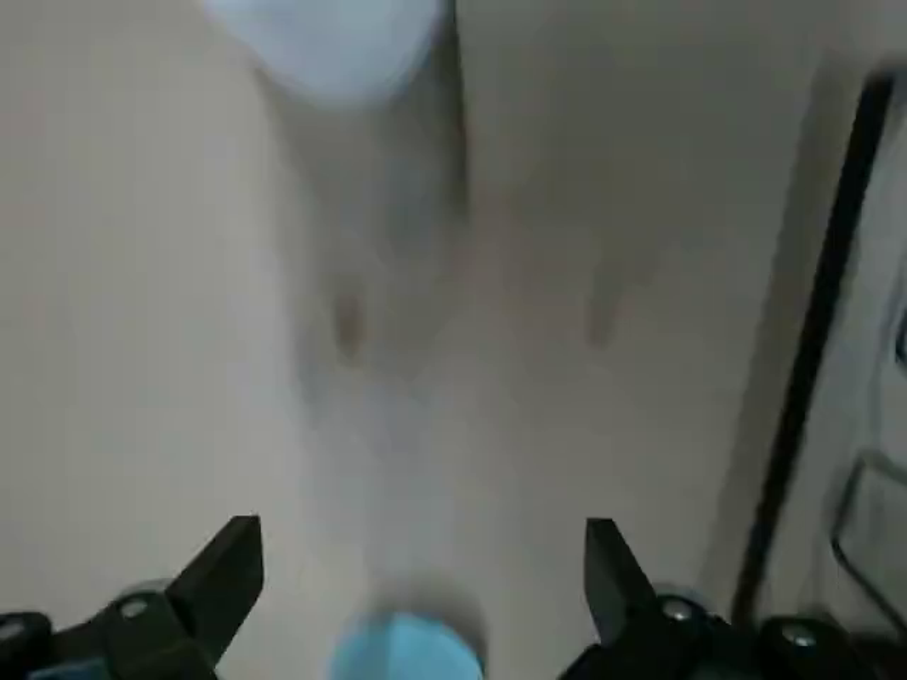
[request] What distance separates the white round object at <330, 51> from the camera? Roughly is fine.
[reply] About 132 millimetres
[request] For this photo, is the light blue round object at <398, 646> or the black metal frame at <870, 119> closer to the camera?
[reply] The black metal frame
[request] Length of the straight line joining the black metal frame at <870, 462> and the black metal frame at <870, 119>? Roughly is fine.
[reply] About 134 millimetres
